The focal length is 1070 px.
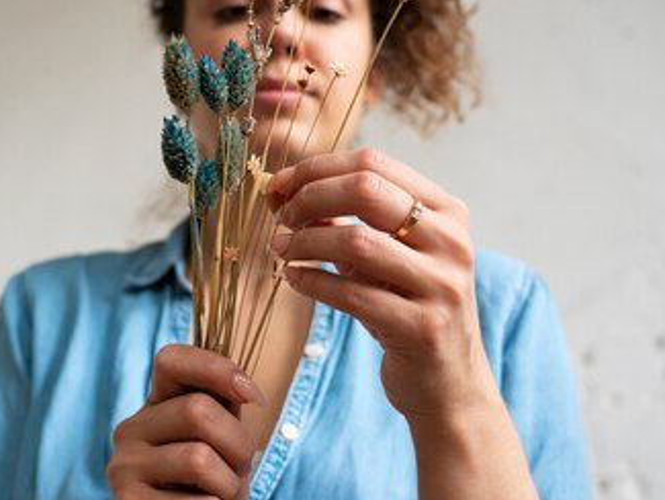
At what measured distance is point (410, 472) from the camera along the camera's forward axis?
0.83m

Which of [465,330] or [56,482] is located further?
[56,482]

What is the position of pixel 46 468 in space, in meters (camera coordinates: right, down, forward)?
(-0.23, 0.17, 0.85)

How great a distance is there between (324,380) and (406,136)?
2.47 feet

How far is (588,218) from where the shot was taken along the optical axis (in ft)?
4.60

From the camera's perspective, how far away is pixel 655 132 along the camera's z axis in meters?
1.41

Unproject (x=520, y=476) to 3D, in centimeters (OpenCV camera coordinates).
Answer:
(12, 14, 67)

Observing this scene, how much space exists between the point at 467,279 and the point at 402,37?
0.61 metres

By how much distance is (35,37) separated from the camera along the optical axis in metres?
2.06

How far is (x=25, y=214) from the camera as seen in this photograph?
6.05 feet

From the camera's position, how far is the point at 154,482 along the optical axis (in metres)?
0.60

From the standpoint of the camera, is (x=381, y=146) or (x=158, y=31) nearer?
(x=158, y=31)

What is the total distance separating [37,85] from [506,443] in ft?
5.07

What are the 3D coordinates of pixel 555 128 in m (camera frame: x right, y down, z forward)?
(0.30, -0.17, 1.48)

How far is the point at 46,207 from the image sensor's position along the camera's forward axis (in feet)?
5.99

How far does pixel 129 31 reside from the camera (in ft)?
6.37

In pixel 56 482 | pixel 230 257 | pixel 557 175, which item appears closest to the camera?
pixel 230 257

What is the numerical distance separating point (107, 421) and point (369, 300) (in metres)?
0.36

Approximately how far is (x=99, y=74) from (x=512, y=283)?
122 centimetres

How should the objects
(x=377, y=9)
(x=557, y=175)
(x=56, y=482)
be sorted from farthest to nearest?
(x=557, y=175)
(x=377, y=9)
(x=56, y=482)

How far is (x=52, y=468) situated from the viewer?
0.85 m

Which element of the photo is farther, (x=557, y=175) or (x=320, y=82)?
(x=557, y=175)

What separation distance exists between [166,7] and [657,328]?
694mm
